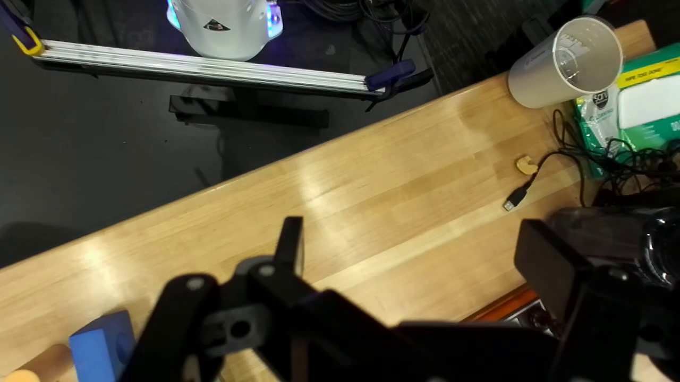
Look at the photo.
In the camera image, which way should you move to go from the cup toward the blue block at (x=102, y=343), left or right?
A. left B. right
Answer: A
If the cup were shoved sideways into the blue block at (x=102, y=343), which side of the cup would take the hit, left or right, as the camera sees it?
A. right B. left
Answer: B
